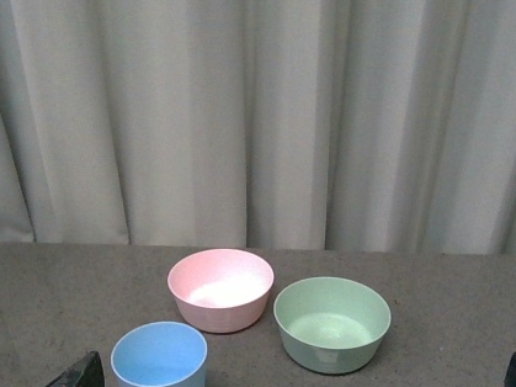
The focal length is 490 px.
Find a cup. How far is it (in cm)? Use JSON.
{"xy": [159, 360], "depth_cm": 44.3}
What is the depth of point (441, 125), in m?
0.65
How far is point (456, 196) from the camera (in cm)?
68.8
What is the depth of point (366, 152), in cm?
65.8
